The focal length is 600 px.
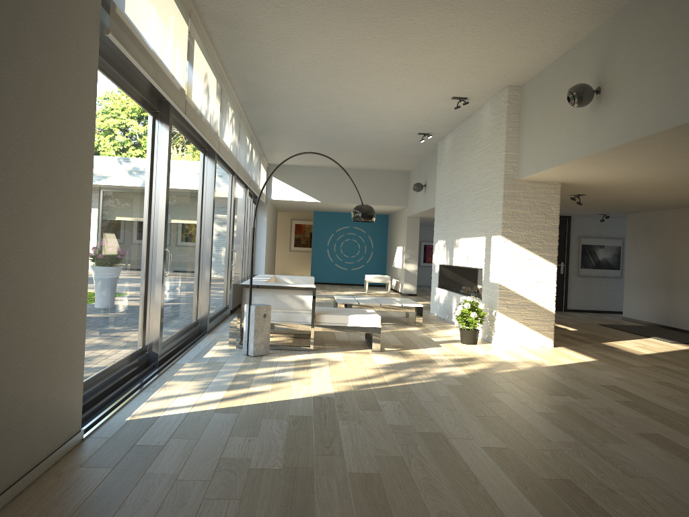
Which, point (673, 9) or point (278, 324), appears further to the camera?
point (278, 324)

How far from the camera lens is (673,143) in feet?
14.9

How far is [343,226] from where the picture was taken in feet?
59.2

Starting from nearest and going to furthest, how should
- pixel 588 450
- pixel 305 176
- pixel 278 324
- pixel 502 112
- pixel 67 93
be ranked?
pixel 67 93 → pixel 588 450 → pixel 278 324 → pixel 502 112 → pixel 305 176

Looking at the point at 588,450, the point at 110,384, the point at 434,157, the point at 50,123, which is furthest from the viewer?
the point at 434,157

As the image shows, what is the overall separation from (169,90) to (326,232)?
1362 centimetres

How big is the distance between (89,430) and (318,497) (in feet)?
4.65

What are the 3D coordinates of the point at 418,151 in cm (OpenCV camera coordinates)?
(147, -195, 1176)

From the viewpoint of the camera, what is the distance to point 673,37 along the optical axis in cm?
406

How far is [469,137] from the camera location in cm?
862

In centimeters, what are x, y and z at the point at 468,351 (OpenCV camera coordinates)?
(135, 109, 649)

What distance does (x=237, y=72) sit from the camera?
274 inches

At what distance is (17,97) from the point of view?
2.21 metres

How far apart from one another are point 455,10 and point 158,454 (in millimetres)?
4037

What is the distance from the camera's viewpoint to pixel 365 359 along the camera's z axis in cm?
570

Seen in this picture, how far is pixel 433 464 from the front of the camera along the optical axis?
2.91 metres

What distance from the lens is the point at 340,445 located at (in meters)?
3.13

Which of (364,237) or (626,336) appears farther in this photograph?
(364,237)

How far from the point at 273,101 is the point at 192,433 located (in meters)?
5.93

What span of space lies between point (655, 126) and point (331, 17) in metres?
2.77

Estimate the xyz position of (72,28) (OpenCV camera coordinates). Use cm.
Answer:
(-122, -100, 268)

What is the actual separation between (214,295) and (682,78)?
5.57 meters

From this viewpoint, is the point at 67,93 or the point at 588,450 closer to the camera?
the point at 67,93
